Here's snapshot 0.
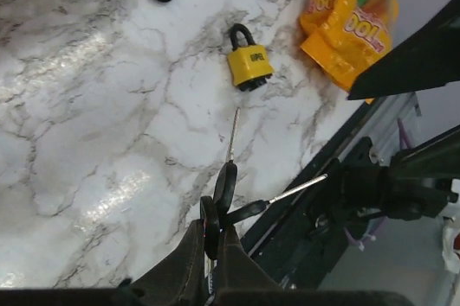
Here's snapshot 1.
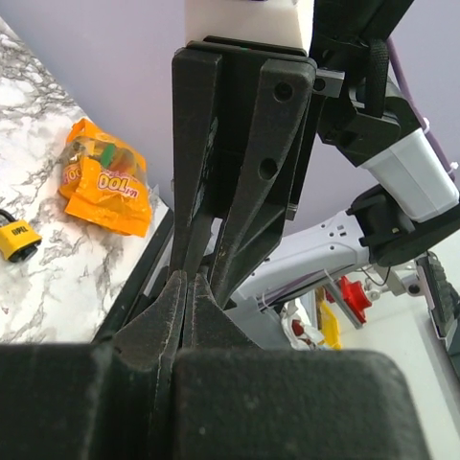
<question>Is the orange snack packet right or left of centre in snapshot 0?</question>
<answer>right</answer>
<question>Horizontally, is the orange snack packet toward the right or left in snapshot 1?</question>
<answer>left</answer>
